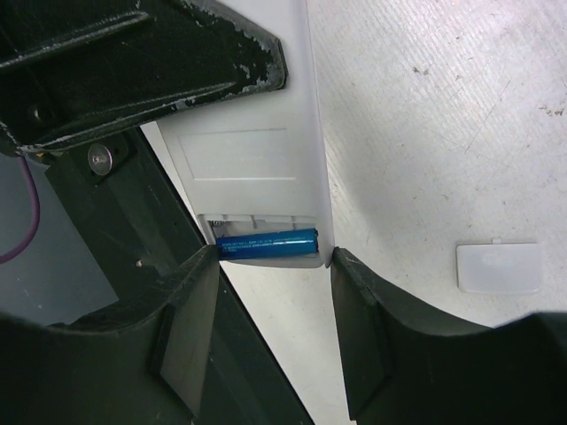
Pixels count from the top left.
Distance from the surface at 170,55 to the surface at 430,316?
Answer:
9.0 cm
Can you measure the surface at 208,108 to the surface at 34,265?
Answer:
42.3 cm
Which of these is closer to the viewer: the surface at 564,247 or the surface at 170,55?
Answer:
the surface at 170,55
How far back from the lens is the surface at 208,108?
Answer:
10.5 cm
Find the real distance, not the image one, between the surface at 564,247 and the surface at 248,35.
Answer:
23.5 cm
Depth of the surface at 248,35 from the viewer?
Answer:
8.4 cm
